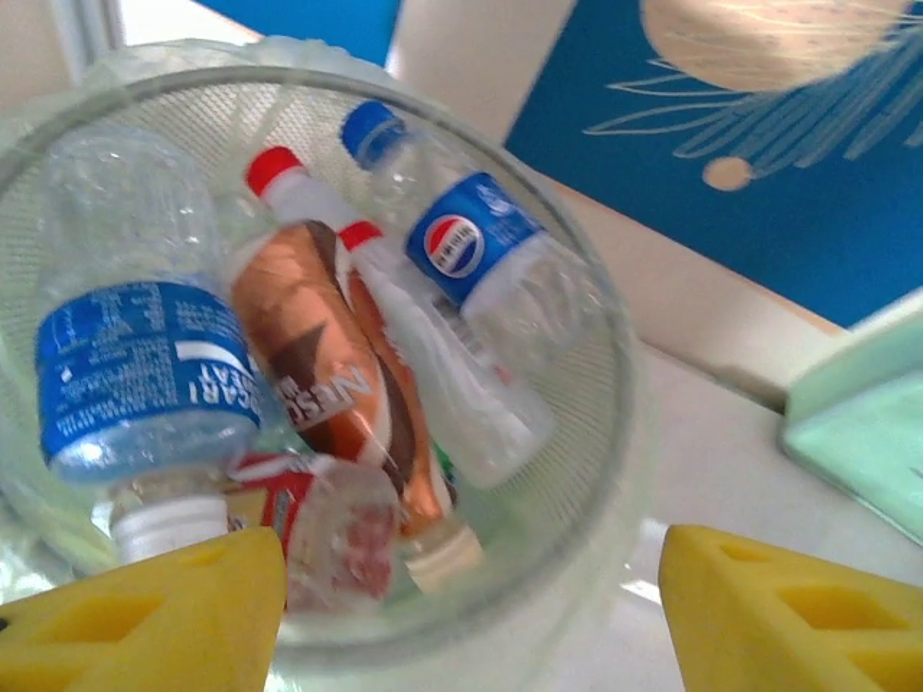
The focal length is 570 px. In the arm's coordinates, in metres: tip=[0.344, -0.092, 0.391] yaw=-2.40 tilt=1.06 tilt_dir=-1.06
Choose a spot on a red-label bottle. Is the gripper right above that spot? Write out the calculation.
Red-label bottle: pixel (323, 528)
Where the gripper would land: (356, 621)
Offset right in the image ≈ -0.012 m
Offset up in the image ≈ 0.028 m
Image right, in the arm's axes = (cos(yaw), sin(yaw)) = (cos(-2.40), sin(-2.40)) = (-0.737, -0.675)
Image up, in the arm's axes = (-sin(yaw), cos(yaw)) = (0.675, -0.737)
Move = offset right · image right + offset up · image up = -0.012 · (-0.737, -0.675) + 0.028 · (0.675, -0.737) = (0.028, -0.013) m
Target = tip + move = (0.344, -0.092) + (0.028, -0.013) = (0.372, -0.105) m
Length of the move = √(0.028² + (-0.013)²) = 0.031 m
Lined up (within 0.02 m)? 0.031 ≥ 0.02, so no
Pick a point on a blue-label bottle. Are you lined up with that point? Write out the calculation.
Blue-label bottle: pixel (144, 375)
Where the gripper would land: (356, 621)
Offset right in the image ≈ -0.071 m
Offset up in the image ≈ 0.060 m
Image right, in the arm's axes = (cos(yaw), sin(yaw)) = (cos(-2.40), sin(-2.40)) = (-0.737, -0.675)
Image up, in the arm's axes = (-sin(yaw), cos(yaw)) = (0.675, -0.737)
Move = offset right · image right + offset up · image up = -0.071 · (-0.737, -0.675) + 0.060 · (0.675, -0.737) = (0.093, 0.004) m
Target = tip + move = (0.344, -0.092) + (0.093, 0.004) = (0.437, -0.088) m
Length of the move = √(0.093² + 0.004²) = 0.093 m
Lined up (within 0.02 m)? 0.093 ≥ 0.02, so no
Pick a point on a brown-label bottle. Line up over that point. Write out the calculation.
Brown-label bottle: pixel (310, 353)
Where the gripper would land: (356, 621)
Offset right in the image ≈ -0.025 m
Offset up in the image ≈ 0.093 m
Image right, in the arm's axes = (cos(yaw), sin(yaw)) = (cos(-2.40), sin(-2.40)) = (-0.737, -0.675)
Image up, in the arm's axes = (-sin(yaw), cos(yaw)) = (0.675, -0.737)
Move = offset right · image right + offset up · image up = -0.025 · (-0.737, -0.675) + 0.093 · (0.675, -0.737) = (0.081, -0.052) m
Target = tip + move = (0.344, -0.092) + (0.081, -0.052) = (0.425, -0.144) m
Length of the move = √(0.081² + (-0.052)²) = 0.096 m
Lined up already (within 0.02 m)? 0.096 ≥ 0.02, so no
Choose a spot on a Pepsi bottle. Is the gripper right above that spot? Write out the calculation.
Pepsi bottle: pixel (462, 254)
Where the gripper would land: (356, 621)
Offset right in the image ≈ 0.032 m
Offset up in the image ≈ 0.146 m
Image right, in the arm's axes = (cos(yaw), sin(yaw)) = (cos(-2.40), sin(-2.40)) = (-0.737, -0.675)
Image up, in the arm's axes = (-sin(yaw), cos(yaw)) = (0.675, -0.737)
Move = offset right · image right + offset up · image up = 0.032 · (-0.737, -0.675) + 0.146 · (0.675, -0.737) = (0.075, -0.129) m
Target = tip + move = (0.344, -0.092) + (0.075, -0.129) = (0.419, -0.221) m
Length of the move = √(0.075² + (-0.129)²) = 0.149 m
Lined up (within 0.02 m)? 0.149 ≥ 0.02, so no
